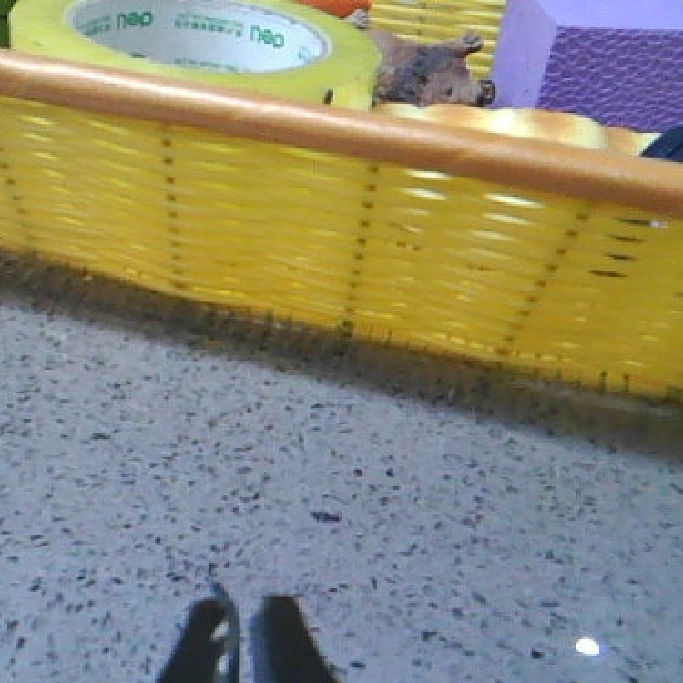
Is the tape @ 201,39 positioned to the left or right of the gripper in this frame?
left
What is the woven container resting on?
It is resting on a speckled grey surface.
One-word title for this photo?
Basket
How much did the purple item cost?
Can't tell from the photo.
